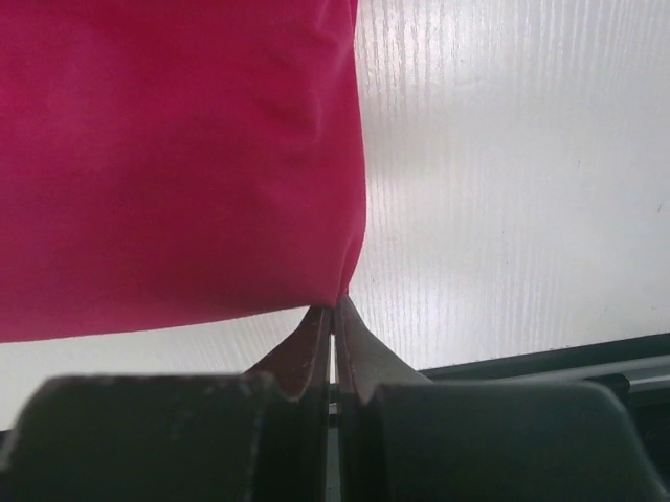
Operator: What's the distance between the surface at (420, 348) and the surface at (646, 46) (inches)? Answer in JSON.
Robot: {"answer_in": 7.1}
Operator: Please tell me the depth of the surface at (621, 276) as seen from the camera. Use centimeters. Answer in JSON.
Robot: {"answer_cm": 22.7}
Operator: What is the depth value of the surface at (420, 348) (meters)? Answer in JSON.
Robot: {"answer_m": 0.245}
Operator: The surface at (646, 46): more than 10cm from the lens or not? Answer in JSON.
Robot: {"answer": true}
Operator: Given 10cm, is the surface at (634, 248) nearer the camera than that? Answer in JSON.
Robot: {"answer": false}
